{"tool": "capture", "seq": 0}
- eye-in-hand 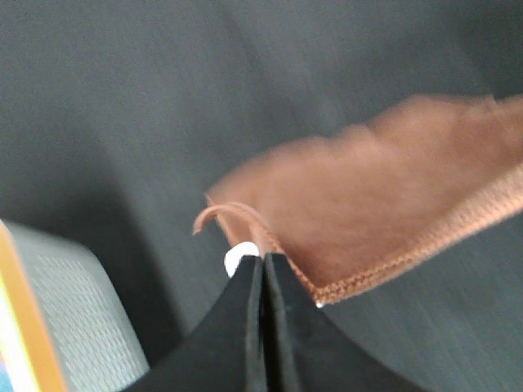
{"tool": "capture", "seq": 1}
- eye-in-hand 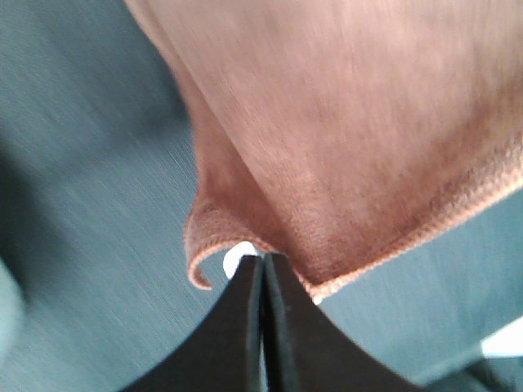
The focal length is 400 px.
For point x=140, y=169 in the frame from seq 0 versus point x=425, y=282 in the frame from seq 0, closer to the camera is point x=425, y=282 in the frame from seq 0.
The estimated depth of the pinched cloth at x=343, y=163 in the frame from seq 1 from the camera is 243 millimeters.
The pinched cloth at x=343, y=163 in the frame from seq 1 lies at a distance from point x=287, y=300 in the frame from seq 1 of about 165 millimeters.
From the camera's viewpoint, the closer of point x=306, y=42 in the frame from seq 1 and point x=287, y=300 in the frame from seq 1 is point x=287, y=300 in the frame from seq 1.
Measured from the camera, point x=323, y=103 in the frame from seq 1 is 231 millimeters away.
